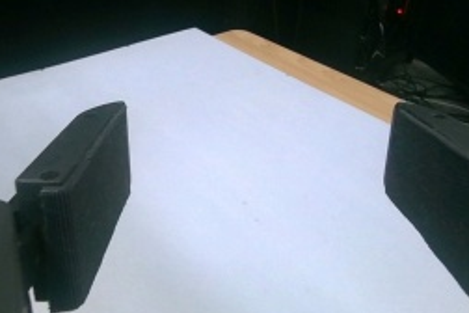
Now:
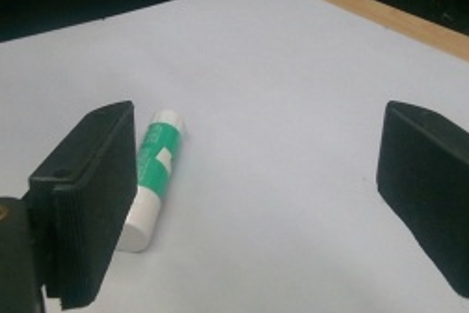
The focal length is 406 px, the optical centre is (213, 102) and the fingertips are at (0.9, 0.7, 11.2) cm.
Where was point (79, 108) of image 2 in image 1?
[17, 153]
